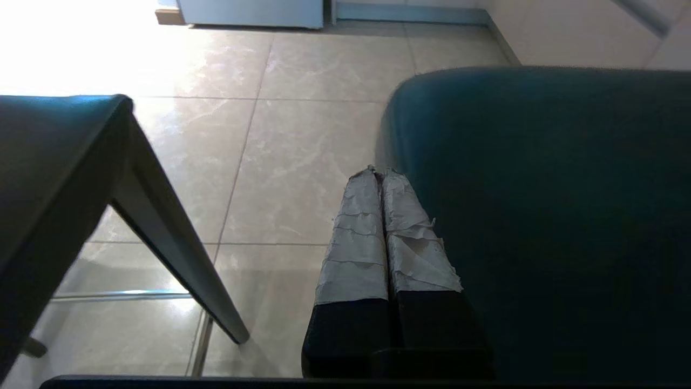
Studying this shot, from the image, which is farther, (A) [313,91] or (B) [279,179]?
(A) [313,91]

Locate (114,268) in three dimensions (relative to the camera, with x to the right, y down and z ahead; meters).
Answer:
(-0.538, 0.167, 0.811)

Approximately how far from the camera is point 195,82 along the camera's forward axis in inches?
51.58

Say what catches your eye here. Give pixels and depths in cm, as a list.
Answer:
- tiled floor (302, 141): 113.1 cm

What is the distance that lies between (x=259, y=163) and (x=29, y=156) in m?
0.83

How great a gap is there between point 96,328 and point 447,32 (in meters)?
1.70

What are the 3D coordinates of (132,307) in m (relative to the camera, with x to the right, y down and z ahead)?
(-0.461, 0.239, 0.756)

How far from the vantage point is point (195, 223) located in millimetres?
913

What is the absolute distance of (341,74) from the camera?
4.538 feet

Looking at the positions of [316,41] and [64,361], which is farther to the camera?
[316,41]

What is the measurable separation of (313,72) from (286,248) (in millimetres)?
805

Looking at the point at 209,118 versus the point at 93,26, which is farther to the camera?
the point at 93,26

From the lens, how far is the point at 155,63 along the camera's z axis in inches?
54.17

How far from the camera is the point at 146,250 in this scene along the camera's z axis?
2.784ft

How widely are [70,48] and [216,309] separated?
147.9cm

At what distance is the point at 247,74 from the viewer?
53.46 inches

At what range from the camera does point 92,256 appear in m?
0.83

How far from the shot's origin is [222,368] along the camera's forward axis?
27.13 inches
